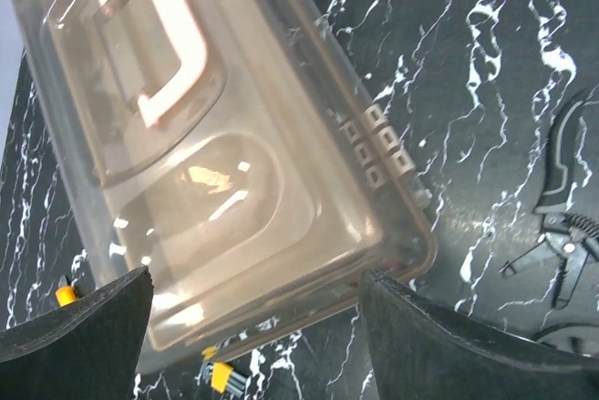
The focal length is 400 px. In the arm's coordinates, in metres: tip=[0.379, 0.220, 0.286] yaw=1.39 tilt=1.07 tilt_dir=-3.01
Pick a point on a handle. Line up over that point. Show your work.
Handle: pixel (552, 205)
Where the gripper would land: (383, 267)
Gap right in the image ≈ 0.138 m
Gap up in the image ≈ 0.050 m
Image right, in the arm's axes = (cos(yaw), sin(yaw)) = (cos(1.39), sin(1.39)) = (0.180, 0.984)
Image up, in the arm's axes = (-sin(yaw), cos(yaw)) = (-0.984, 0.180)
Move = gap right × image right + gap up × image up = 0.138 × (0.180, 0.984) + 0.050 × (-0.984, 0.180) = (-0.024, 0.145) m
Target = tip + move = (0.379, 0.220) + (-0.024, 0.145) = (0.355, 0.365) m
Length of the move = √((-0.024)² + 0.145²) = 0.147 m
Lined up before moving (within 0.02 m)? 0.147 ≥ 0.02, so no
